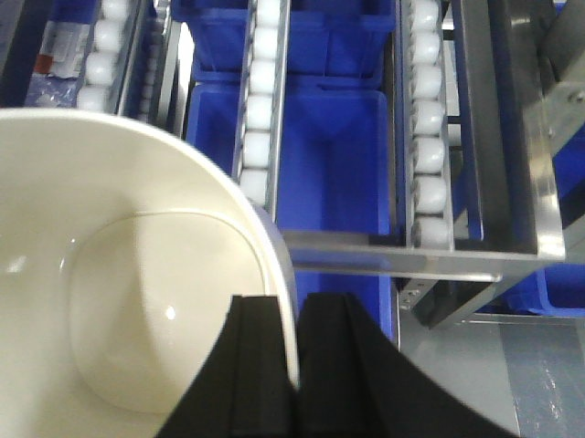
Operator: If you stretched a string from point column 524, row 413 straight to point column 279, row 259, how long would it be?
Robot: They're about 121.7 cm apart.
Operator: Find the depth of point column 221, row 25.
Robot: Looks like 71.7 cm.
Operator: which is nearer, point column 32, row 165 or point column 53, row 411
Robot: Point column 32, row 165 is the nearer one.
